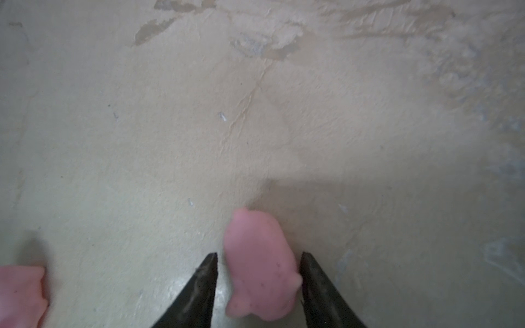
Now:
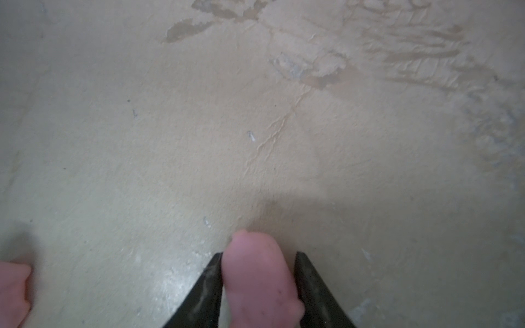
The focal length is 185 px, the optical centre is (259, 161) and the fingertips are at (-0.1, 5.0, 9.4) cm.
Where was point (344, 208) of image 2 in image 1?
[317, 168]
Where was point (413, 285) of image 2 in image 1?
[392, 230]
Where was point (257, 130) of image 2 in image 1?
[227, 110]
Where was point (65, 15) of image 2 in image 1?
[45, 39]
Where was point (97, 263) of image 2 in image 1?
[100, 256]
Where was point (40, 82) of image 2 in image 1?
[31, 104]
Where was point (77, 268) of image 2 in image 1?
[83, 263]
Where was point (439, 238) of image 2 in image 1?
[413, 181]
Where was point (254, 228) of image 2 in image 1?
[236, 202]
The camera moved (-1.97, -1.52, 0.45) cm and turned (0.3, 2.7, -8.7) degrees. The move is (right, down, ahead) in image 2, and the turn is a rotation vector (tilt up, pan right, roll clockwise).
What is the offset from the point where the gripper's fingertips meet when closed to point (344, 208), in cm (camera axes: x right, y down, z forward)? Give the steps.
Match in image 1: (317, 168)
Lens distortion: small
With the camera's turn undone = (317, 168) rotated by (-0.3, -2.7, 8.7) degrees = (306, 177)
Parallax in x = 306 − 344 = -38 px
Pixels from centre = 306 − 259 = 47 px
Depth = (focal length × move right − pixels from centre × move ahead) / parallax = (185 × (-1.97) − 47 × 0.45) / (-38) = (-364.45 − 21.15) / (-38) = -385.6 / (-38) = 10.1 cm
Right of the camera ≈ 4.6 cm
Down from the camera ≈ 2.4 cm
From the fingertips = (right, down, depth) − fingertips = (4.6, 2.4, 10.1) − (-0.1, 5.0, 9.4) = (4.7, -2.6, 0.7) cm
Would the fingertips close on that exact spot? no
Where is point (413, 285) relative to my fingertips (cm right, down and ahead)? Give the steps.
Match in image 1: (392, 230)
Lens distortion: small
With the camera's turn undone = (392, 230) rotated by (-0.3, -2.7, 8.7) degrees = (368, 247)
Parallax in x = 368 − 413 = -45 px
Pixels from centre = 368 − 259 = 109 px
Depth = (focal length × move right − pixels from centre × move ahead) / parallax = (185 × (-1.97) − 109 × 0.45) / (-45) = (-364.45 − 49.05) / (-45) = -413.5 / (-45) = 9.2 cm
Right of the camera ≈ 7.7 cm
Down from the camera ≈ 5.8 cm
From the fingertips = (right, down, depth) − fingertips = (7.7, 5.8, 9.2) − (-0.1, 5.0, 9.4) = (7.8, 0.8, -0.2) cm
Would the fingertips close on that exact spot? no
